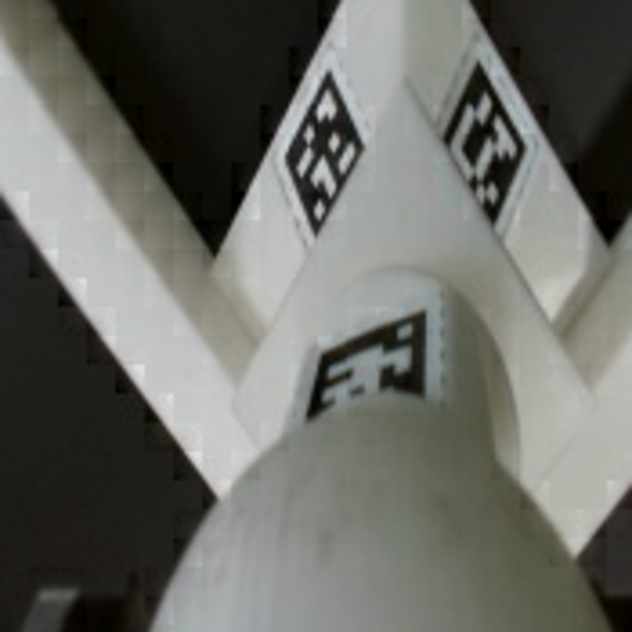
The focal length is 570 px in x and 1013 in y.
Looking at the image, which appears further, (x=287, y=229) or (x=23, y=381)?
(x=23, y=381)

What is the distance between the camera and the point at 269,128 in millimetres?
181

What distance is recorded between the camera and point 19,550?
0.229 metres

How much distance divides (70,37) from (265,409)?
0.105 meters

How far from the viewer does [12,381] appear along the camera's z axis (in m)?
0.213

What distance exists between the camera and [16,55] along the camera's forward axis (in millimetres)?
160

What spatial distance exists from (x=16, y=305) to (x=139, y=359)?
6.7 centimetres

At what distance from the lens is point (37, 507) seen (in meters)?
0.223

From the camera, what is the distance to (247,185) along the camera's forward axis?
0.608ft

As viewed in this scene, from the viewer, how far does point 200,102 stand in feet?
0.598

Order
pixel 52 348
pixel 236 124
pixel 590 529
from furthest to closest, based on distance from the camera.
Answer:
pixel 52 348
pixel 236 124
pixel 590 529

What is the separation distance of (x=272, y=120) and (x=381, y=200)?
73 mm

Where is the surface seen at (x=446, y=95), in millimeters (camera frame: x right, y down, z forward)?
(35, -33, 153)

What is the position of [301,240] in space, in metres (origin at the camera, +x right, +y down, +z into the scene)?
(-0.004, -0.013, 0.168)

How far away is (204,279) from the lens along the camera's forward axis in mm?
181

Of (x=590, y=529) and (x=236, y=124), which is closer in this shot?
(x=590, y=529)

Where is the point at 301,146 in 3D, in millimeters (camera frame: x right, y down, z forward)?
(-4, -28, 167)

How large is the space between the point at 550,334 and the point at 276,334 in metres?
0.058

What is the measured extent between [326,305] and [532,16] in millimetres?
88

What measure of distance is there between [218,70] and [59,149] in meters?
0.048

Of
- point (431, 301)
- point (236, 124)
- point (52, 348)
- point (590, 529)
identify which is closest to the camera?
point (431, 301)

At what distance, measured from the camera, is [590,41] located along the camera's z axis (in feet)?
0.539
